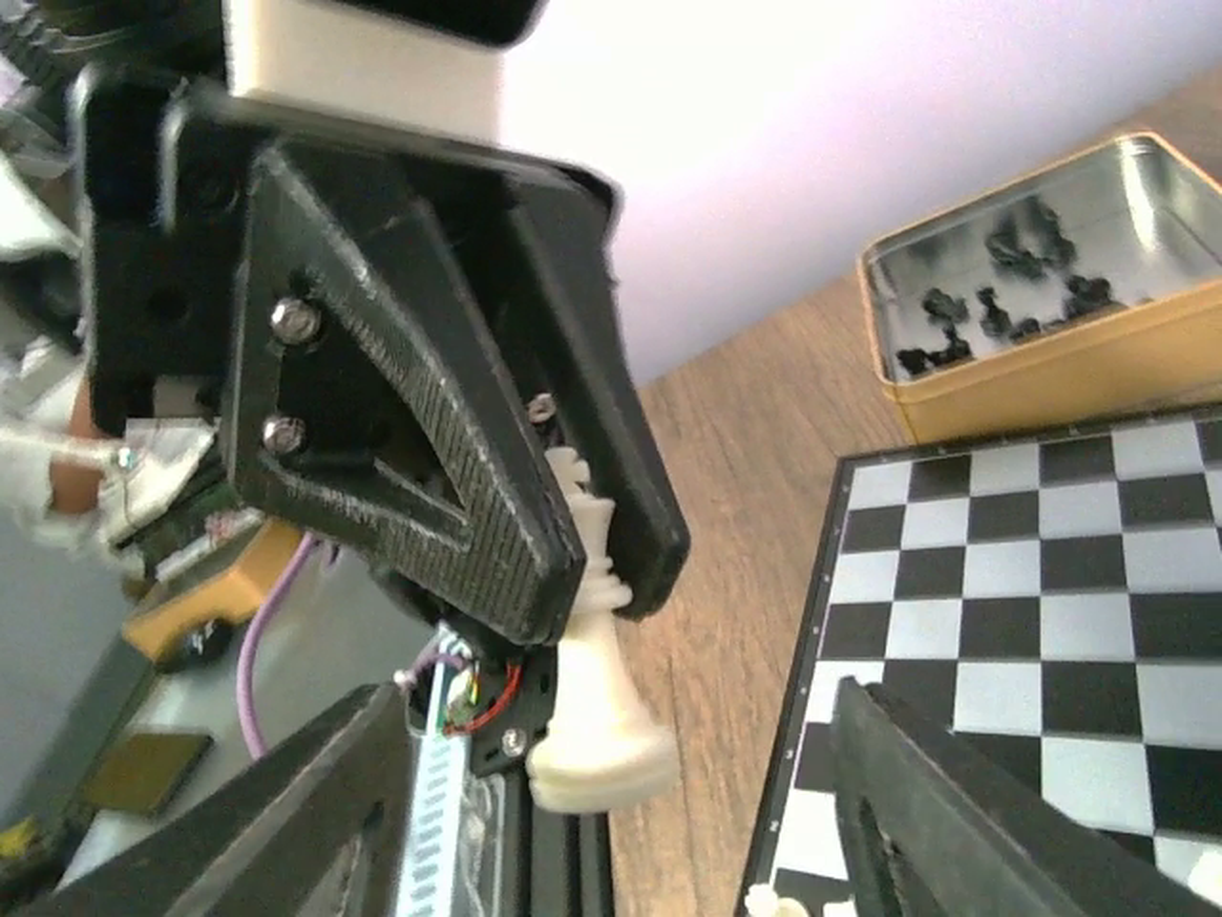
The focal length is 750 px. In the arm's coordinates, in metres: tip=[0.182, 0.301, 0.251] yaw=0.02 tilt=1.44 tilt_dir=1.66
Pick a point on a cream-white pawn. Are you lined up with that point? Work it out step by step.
Cream-white pawn: pixel (608, 755)
Where the gripper would land, going straight down: (619, 727)
Error right in the picture: about -0.006 m
Error up in the picture: about 0.002 m
Picture right, in the arm's axes = (cos(yaw), sin(yaw)) = (cos(0.02), sin(0.02)) = (1.000, 0.020)
Picture up, in the arm's axes = (-sin(yaw), cos(yaw)) = (-0.020, 1.000)
Move = error right * picture right + error up * picture up = -0.006 * (1.000, 0.020) + 0.002 * (-0.020, 1.000) = (-0.006, 0.002) m
Target = tip + move = (0.182, 0.301) + (-0.006, 0.002) = (0.176, 0.303) m
Distance to move = sqrt((-0.006)^2 + 0.002^2) = 0.006 m
Lined up (within 0.02 m)? 0.006 < 0.02, so yes
